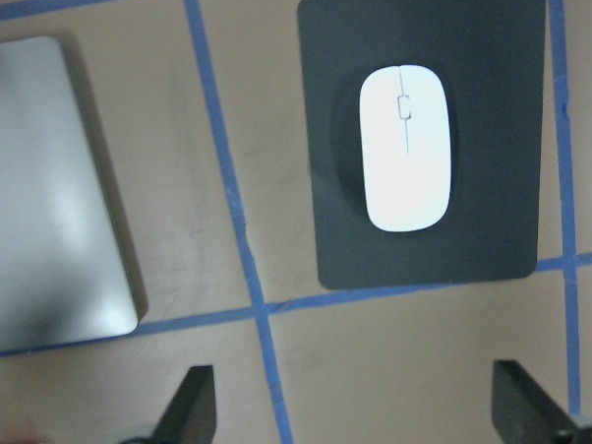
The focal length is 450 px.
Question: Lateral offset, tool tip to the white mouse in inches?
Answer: right by 1.8 inches

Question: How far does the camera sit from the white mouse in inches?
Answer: ~11.8 inches

